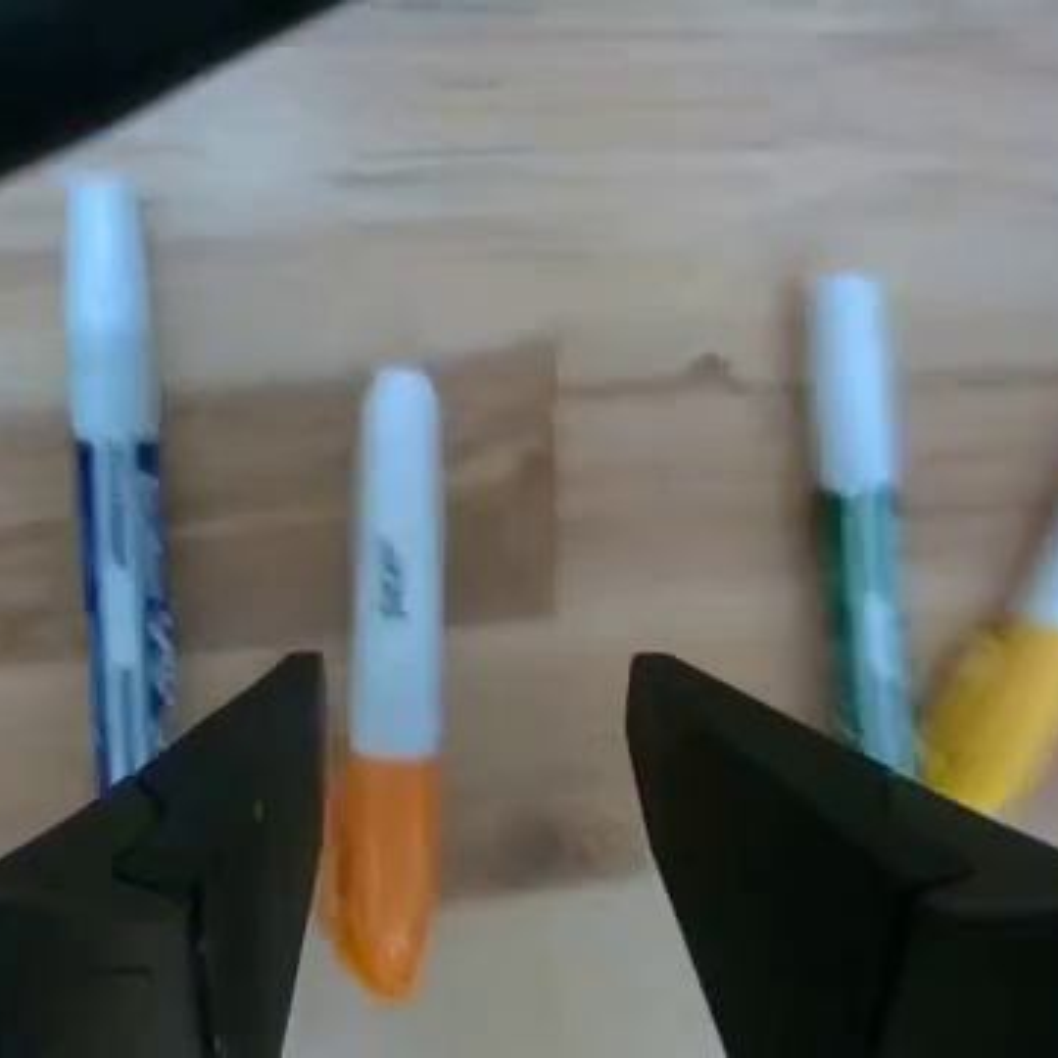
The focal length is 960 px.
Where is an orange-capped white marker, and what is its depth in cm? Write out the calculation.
Position in the image: (383, 797)
Opposite edges: (374, 991), (413, 369)
Size in pixels = sqrt((413 - 374)**2 + (991 - 369)**2) = 623 px
True size ~ 8.6 cm
Distance = focal length * true size / size in pixels = 960 * 8.6 / 623 = 13.3 cm
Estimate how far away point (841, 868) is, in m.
0.07
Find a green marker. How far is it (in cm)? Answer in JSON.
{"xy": [853, 421], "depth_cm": 13.2}
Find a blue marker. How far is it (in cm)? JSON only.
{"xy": [110, 321], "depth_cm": 11.2}
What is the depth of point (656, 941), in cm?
15.1
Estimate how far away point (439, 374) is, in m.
0.13
